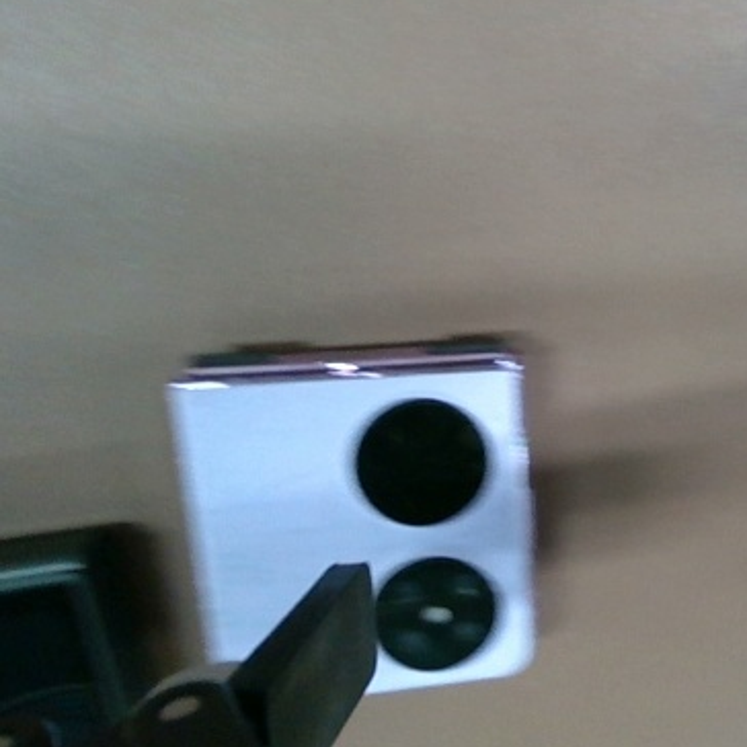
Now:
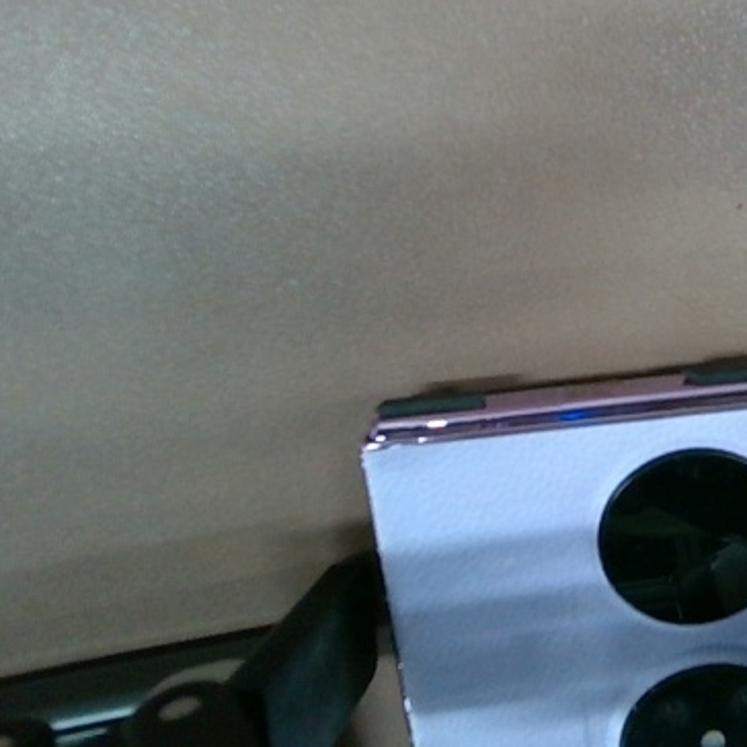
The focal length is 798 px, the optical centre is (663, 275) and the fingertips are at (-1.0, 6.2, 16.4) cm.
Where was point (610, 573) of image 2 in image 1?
[358, 485]
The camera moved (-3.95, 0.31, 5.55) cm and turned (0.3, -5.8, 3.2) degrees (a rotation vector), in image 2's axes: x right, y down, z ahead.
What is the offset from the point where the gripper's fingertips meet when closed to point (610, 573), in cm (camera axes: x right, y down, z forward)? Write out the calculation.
Same point in image 1: (358, 485)
Lens distortion: small
Corrected for the turn = (358, 485) rotated by (-0.3, 5.8, -3.2) degrees = (459, 497)
Parallax in x = 459 - 610 = -151 px
Pixels from centre = 459 - 663 = -204 px
Depth = (focal length * move right - pixels from centre * move ahead) / parallax = (798 * (-3.95) - (-204) * 5.55) / (-151) = (-3152.1 - (-1132.2)) / (-151) = -2019.9 / (-151) = 13.4 cm
Right of the camera = (x - centre x) * depth / focal length = (610 - 663) * 13.4 / 798 = -0.9 cm
Down from the camera = (y - centre y) * depth / focal length = (573 - 275) * 13.4 / 798 = 5.0 cm
Offset = (right, down, depth) - fingertips = (-0.9, 5.0, 13.4) - (-1.0, 6.2, 16.4) = (0.1, -1.2, -3.0) cm
Between the fingers? maybe
